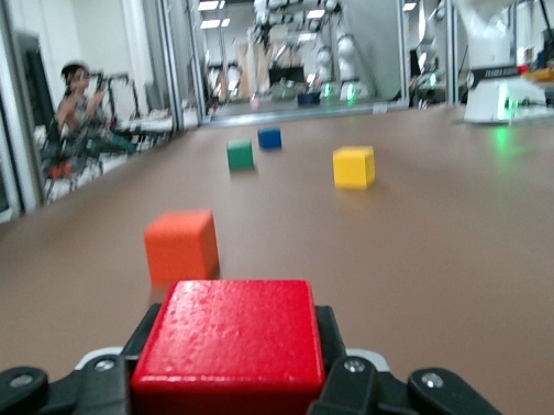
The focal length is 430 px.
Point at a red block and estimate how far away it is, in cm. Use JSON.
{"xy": [233, 356], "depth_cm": 11.1}
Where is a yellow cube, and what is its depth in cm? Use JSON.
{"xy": [355, 171], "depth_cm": 62.2}
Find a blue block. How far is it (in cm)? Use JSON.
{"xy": [269, 136], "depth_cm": 108.8}
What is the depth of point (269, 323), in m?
0.124
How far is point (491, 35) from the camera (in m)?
1.078
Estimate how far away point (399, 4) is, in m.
2.368
